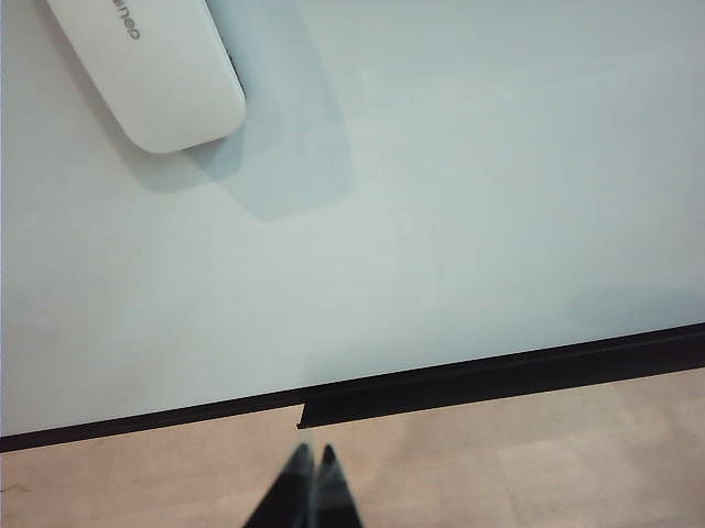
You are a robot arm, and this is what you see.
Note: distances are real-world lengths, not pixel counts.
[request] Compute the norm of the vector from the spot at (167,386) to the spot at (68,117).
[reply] About 21.0 centimeters.
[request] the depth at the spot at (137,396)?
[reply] About 39.1 centimeters.
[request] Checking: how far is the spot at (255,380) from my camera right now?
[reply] About 37.8 centimeters.
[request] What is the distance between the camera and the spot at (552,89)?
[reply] About 24.8 centimeters.
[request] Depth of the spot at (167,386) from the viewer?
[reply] About 38.4 centimeters.
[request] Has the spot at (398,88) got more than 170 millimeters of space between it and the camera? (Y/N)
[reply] Y.
